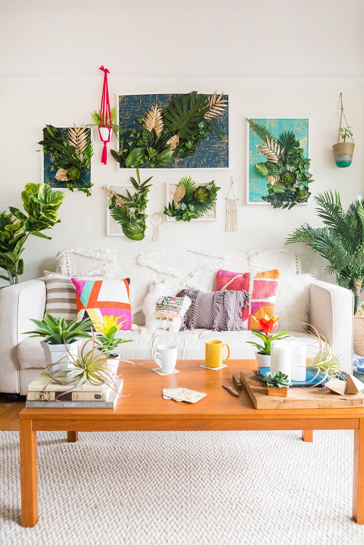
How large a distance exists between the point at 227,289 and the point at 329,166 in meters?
1.40

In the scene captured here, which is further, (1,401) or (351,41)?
(351,41)

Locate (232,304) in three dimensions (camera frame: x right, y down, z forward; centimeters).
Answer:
(33, 21, 232)

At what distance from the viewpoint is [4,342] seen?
2.05 metres

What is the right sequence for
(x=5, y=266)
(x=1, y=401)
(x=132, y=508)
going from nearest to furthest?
(x=132, y=508) → (x=1, y=401) → (x=5, y=266)

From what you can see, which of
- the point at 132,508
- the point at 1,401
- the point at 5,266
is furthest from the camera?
the point at 5,266

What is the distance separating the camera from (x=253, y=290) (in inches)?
94.4

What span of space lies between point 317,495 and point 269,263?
165cm

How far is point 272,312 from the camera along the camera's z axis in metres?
2.33

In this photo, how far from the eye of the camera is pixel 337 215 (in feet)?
8.29

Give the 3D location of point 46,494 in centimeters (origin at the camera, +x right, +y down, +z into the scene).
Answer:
(-49, 80, 129)

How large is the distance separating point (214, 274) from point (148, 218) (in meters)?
0.76

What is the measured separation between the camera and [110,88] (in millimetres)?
2924

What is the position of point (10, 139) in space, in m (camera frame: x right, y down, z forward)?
(-1.41, -1.09, 2.97)

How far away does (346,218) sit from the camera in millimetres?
2492

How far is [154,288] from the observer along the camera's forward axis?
2.52 m

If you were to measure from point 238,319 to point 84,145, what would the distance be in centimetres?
186

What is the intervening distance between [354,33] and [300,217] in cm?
154

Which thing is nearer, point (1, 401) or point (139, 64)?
point (1, 401)

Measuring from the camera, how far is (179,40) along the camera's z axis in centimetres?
291

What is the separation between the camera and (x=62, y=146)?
2.89 m

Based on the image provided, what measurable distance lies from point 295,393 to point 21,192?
2.47 m

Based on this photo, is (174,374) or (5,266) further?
(5,266)
